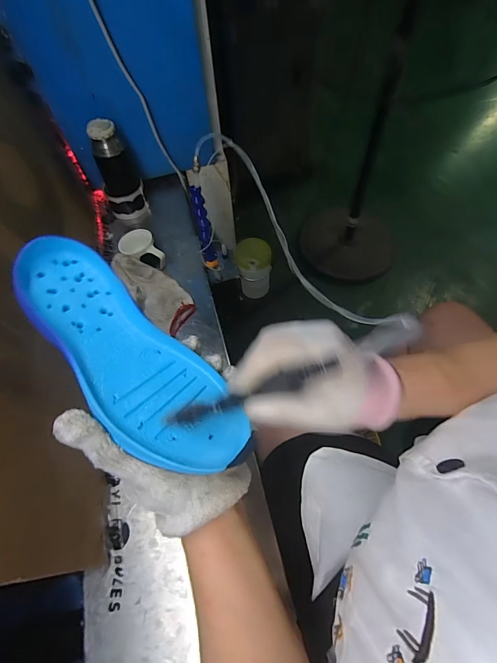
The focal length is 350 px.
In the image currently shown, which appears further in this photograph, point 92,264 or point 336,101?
point 336,101

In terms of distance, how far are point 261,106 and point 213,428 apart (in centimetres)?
142.3

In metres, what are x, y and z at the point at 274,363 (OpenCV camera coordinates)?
(0.017, 0.020, 0.248)

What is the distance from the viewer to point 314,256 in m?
1.807

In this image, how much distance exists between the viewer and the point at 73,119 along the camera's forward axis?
61.3cm

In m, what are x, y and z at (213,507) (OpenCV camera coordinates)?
(-0.028, 0.132, 0.285)

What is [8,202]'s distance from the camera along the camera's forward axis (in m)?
0.422

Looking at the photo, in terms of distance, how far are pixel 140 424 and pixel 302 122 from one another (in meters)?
1.520

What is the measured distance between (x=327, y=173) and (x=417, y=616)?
1.835 metres

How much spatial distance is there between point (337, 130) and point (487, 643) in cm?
174.1

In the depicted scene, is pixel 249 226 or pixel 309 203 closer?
pixel 249 226

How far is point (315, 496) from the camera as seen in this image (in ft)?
1.210

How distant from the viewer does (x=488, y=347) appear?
1.049ft

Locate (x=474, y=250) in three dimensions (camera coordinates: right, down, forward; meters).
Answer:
(1.120, -0.424, 1.756)

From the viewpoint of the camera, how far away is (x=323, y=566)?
0.357m

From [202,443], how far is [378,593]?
0.479 feet

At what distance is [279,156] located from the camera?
5.207ft

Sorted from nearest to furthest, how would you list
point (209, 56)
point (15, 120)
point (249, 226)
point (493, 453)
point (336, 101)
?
point (493, 453) → point (15, 120) → point (209, 56) → point (336, 101) → point (249, 226)

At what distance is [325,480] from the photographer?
0.367m

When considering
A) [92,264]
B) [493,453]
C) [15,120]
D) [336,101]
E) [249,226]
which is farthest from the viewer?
[249,226]

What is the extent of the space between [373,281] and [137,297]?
1.223 metres

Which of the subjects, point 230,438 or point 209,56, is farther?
point 209,56

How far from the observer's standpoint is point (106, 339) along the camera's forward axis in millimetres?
308
